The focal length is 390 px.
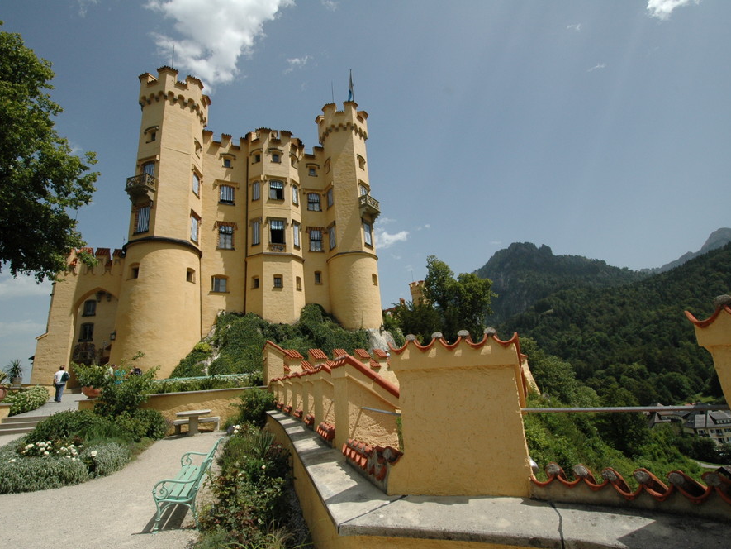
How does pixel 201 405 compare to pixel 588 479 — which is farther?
pixel 201 405

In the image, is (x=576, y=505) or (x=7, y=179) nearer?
(x=576, y=505)

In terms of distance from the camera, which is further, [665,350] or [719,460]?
[665,350]

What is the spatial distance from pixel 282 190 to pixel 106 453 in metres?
23.8

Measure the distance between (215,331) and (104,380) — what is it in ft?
42.7

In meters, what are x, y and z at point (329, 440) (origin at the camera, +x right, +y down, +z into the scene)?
(-0.54, 2.41, 5.69)

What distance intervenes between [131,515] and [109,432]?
5750 millimetres

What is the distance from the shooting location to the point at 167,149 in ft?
83.9

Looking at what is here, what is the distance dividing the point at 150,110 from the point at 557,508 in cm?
3133

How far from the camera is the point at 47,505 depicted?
6.42 meters

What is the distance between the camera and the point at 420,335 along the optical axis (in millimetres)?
27483

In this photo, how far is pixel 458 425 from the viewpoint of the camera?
3.39m

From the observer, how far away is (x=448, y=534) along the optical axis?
104 inches

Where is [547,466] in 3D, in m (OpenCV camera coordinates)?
(1.40, 1.48, 3.10)

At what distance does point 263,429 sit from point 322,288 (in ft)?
64.4

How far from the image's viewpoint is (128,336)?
21.8m

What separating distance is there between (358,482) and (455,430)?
1.25m

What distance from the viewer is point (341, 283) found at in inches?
1158

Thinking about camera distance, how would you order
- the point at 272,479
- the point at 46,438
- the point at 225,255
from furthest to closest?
1. the point at 225,255
2. the point at 46,438
3. the point at 272,479

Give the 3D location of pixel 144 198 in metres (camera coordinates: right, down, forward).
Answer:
(-14.05, -4.81, 24.27)

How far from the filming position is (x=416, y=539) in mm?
2722

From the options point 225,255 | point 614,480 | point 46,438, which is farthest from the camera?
point 225,255

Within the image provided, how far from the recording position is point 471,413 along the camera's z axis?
3.36m
